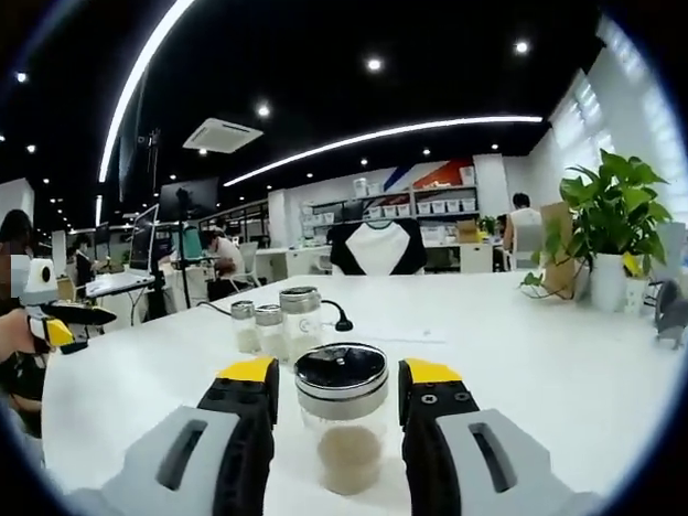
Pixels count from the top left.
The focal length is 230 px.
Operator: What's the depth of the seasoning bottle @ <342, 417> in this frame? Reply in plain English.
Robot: The seasoning bottle @ <342, 417> is at a depth of 94 mm.
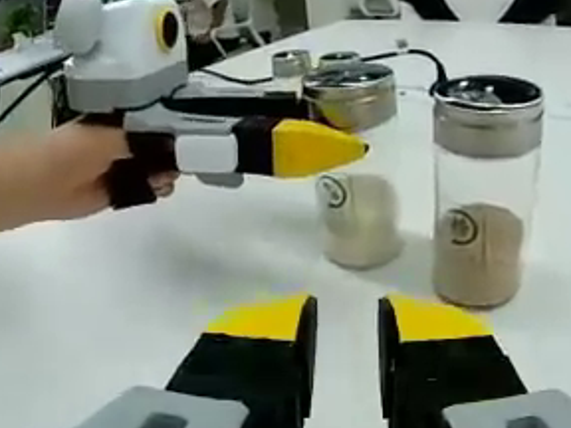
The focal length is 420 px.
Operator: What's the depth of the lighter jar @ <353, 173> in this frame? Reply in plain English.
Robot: The lighter jar @ <353, 173> is at a depth of 230 mm.
